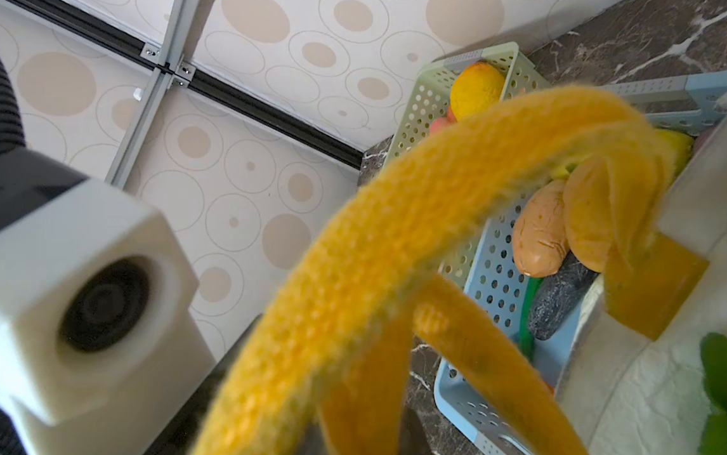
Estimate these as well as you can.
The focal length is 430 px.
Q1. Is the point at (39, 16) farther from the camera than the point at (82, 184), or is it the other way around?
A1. The point at (39, 16).

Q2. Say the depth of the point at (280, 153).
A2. 0.892 m.

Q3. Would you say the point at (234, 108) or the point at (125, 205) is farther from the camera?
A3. The point at (234, 108).

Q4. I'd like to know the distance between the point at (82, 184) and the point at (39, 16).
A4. 0.813 m.

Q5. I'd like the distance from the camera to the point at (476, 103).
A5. 0.492 m.

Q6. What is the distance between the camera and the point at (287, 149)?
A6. 0.902 m.

